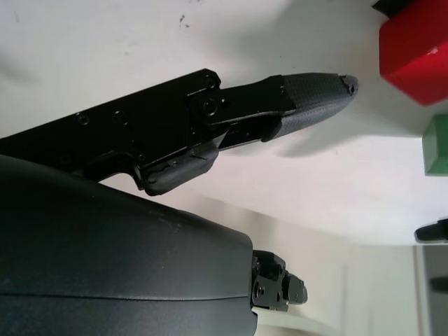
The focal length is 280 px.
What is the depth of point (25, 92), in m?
0.327
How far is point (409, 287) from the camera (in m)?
0.699
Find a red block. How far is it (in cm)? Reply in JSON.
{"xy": [414, 36], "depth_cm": 15.2}
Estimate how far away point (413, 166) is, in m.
0.322
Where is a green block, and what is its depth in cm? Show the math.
Pixel: (436, 134)
Edge pixels: (435, 115), (435, 175)
Size in the image = 175 − 115 = 60 px
Physical size ≈ 5.4 cm
Depth = focal length × physical size / size in the image = 280 × 5.4 / 60 = 25.2 cm
